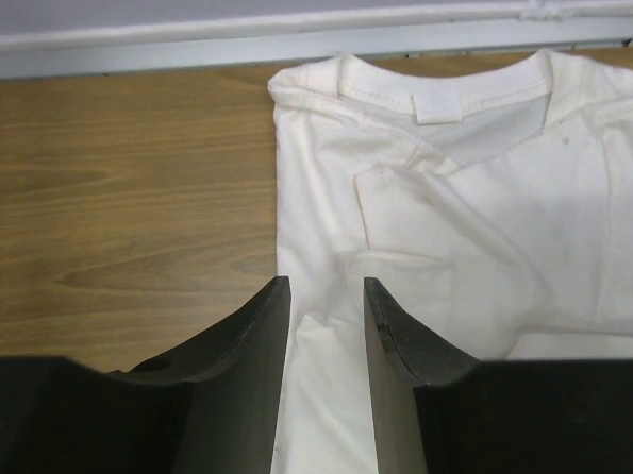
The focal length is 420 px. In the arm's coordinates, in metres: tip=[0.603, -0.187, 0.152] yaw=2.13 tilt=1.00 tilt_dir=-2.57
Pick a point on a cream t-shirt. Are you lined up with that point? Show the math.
Cream t-shirt: at (506, 197)
Going straight down, the gripper lands at: (335, 287)
Offset right in the picture ≈ 0.114 m
Offset up in the picture ≈ 0.060 m
Picture right, in the arm's axes = (cos(yaw), sin(yaw)) = (cos(2.13), sin(2.13)) = (-0.531, 0.848)
Picture up, in the arm's axes = (-sin(yaw), cos(yaw)) = (-0.848, -0.531)
Move = offset right * picture right + offset up * picture up = 0.114 * (-0.531, 0.848) + 0.060 * (-0.848, -0.531) = (-0.111, 0.065) m
Goal = tip + move = (0.603, -0.187) + (-0.111, 0.065) = (0.492, -0.122) m
Distance to move = sqrt((-0.111)^2 + 0.065^2) = 0.129 m
Lined up (within 0.02 m)? 0.129 >= 0.02, so no
